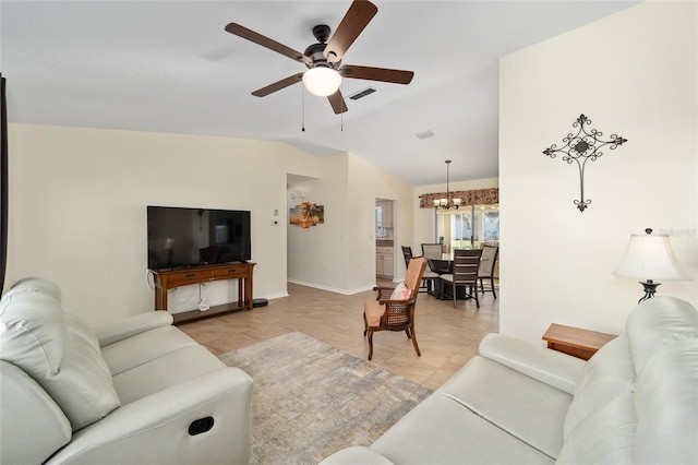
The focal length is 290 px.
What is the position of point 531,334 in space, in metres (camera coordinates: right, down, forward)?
(1.64, 0.91, 2.61)

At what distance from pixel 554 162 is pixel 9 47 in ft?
13.7

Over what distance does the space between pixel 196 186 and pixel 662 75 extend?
5.15 metres

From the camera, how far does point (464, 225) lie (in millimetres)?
7746

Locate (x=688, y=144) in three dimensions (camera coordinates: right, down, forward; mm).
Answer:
(2272, -587, 1949)

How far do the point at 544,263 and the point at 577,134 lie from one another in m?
1.09

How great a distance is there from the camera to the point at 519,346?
1.74 m

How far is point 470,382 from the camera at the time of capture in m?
1.51

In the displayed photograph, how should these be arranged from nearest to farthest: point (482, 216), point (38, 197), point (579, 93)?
point (579, 93) < point (38, 197) < point (482, 216)

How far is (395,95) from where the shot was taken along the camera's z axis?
142 inches

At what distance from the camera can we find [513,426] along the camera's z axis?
1210 millimetres

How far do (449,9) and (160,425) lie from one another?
2.90 metres

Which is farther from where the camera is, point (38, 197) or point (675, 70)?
point (38, 197)

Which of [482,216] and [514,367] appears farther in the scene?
[482,216]

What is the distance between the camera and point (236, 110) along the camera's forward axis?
355 cm

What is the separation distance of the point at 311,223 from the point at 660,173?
5392 millimetres

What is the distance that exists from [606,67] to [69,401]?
3.70 meters

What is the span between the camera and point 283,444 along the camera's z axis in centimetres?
175

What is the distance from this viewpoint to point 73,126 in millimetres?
3521

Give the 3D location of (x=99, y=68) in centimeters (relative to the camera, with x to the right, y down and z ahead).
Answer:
(-203, -134, 237)

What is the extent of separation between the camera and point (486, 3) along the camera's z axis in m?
2.04

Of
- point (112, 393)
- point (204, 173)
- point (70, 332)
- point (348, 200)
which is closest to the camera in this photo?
point (112, 393)

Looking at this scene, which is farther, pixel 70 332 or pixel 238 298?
pixel 238 298
